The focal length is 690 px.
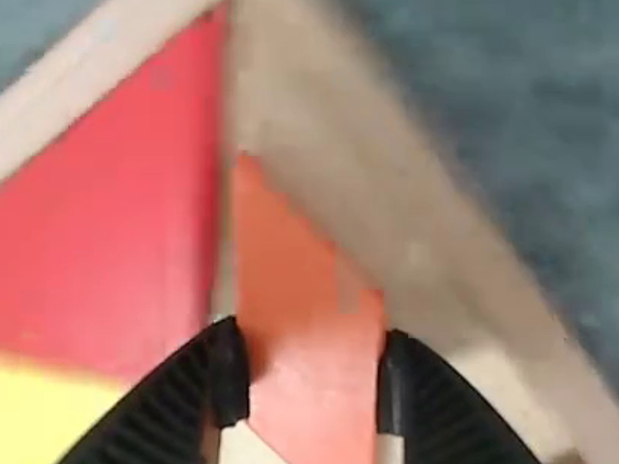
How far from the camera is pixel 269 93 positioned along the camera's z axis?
11.4 cm

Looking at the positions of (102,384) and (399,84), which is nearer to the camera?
(399,84)

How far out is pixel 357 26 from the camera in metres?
0.108

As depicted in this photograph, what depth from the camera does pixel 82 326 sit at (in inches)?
5.41

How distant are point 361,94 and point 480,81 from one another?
1.9 centimetres

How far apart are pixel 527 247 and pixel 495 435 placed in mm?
34

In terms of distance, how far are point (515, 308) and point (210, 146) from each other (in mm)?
59

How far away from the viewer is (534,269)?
0.116 meters

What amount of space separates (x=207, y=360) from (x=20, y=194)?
0.049m

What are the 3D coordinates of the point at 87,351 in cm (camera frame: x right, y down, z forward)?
(-4.4, 2.4, 13.9)

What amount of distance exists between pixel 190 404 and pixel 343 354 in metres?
0.029

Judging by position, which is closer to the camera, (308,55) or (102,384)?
(308,55)

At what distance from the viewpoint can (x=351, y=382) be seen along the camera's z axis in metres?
0.122

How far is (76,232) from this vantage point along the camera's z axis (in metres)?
0.131

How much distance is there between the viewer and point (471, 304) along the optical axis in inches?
4.67

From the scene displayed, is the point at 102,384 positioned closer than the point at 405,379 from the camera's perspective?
No

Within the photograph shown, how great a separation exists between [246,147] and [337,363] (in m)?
0.041

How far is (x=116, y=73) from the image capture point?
0.117 metres

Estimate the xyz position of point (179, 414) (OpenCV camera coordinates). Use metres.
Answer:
(-0.019, 0.027, 0.101)

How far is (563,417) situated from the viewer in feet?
0.396

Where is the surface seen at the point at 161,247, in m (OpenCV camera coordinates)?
(-0.027, 0.003, 0.128)
